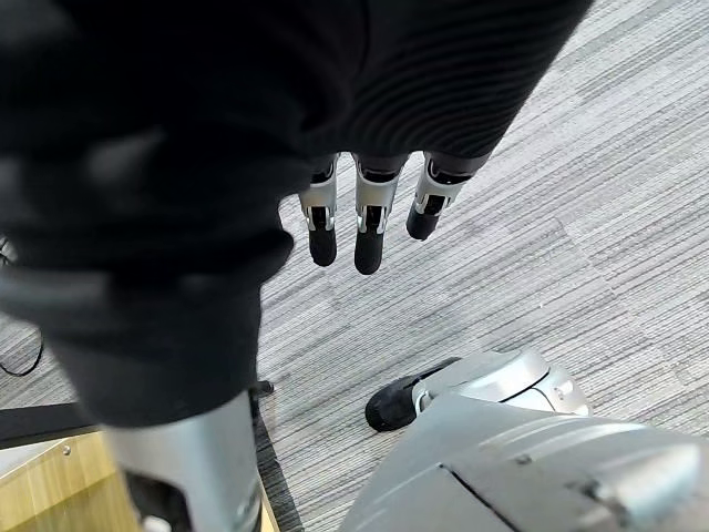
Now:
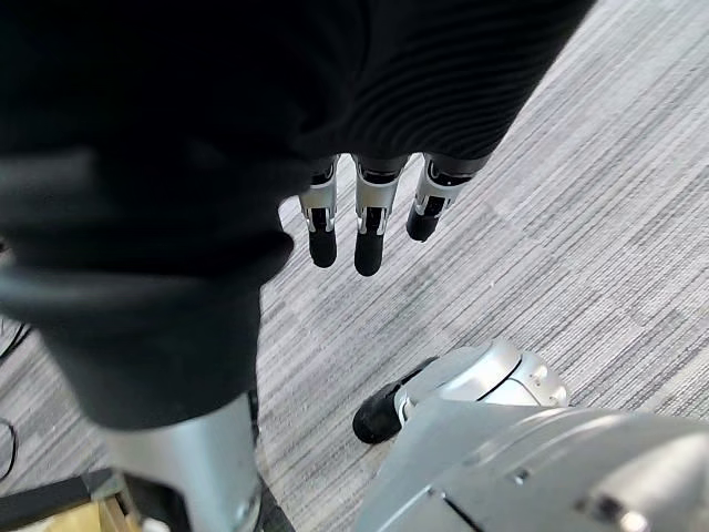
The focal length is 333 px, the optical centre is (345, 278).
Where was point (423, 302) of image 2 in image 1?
[465, 305]
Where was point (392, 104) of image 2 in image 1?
on the gripper
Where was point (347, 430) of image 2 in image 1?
[358, 410]
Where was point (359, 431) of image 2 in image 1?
[370, 417]
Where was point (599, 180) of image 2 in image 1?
[684, 224]
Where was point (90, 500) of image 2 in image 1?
hidden
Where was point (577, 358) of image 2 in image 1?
[608, 400]
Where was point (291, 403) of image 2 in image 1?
[310, 371]
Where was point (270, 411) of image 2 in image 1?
[288, 374]
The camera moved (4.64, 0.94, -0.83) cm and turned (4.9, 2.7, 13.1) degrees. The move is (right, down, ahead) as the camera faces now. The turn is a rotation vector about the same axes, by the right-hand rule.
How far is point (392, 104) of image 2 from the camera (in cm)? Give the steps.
Same point in image 1: it moves with the camera, so can't triangulate
Estimated depth ≈ 6.6 cm
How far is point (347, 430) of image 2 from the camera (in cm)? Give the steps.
Same point in image 1: (358, 410)
Lens distortion: small
With the camera's turn undone = (358, 410) rotated by (-4.9, -2.7, -13.1) degrees = (377, 439)
Disparity in x = 377 − 347 = 30 px
Pixels from centre = 377 − 345 = 32 px
Depth = (focal length × move right − pixels from centre × move ahead) ÷ disparity = (333 × 4.64 − 32 × (-0.83)) ÷ 30 = (1545.12 − (-26.56)) ÷ 30 = 1571.68 ÷ 30 = 52.4 cm
